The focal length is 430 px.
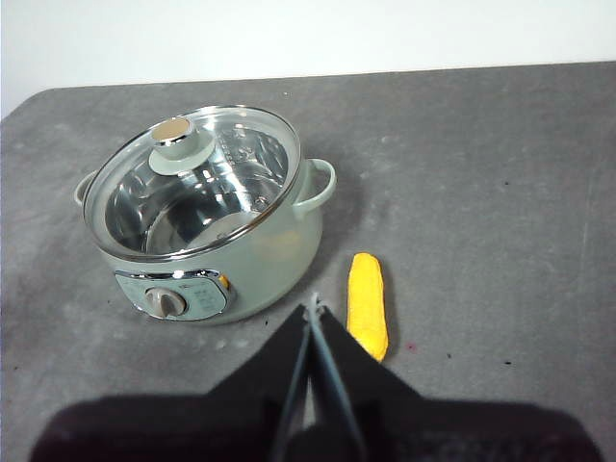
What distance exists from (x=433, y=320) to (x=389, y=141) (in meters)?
0.305

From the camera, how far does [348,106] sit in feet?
2.400

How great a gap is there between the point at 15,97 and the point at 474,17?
1.019 m

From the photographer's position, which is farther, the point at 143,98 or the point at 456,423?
the point at 143,98

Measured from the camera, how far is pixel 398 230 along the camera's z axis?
0.536m

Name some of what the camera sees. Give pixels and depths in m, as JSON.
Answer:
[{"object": "pot", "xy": [206, 217], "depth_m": 0.564}, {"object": "corn", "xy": [367, 303], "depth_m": 0.434}]

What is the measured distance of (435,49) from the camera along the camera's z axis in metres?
0.726

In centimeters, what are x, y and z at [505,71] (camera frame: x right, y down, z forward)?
(31.0, -25.7, 71.1)

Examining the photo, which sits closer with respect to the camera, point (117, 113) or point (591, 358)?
point (591, 358)

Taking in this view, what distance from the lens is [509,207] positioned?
52.6 cm

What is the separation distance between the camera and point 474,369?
1.333ft

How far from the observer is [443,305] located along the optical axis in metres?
0.456

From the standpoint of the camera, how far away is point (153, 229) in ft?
1.682

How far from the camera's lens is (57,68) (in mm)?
946

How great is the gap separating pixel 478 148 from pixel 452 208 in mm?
120

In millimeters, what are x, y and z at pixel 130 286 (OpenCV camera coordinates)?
(-179, 55, 421)

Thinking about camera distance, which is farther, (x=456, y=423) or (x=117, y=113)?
(x=117, y=113)

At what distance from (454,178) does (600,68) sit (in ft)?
1.071
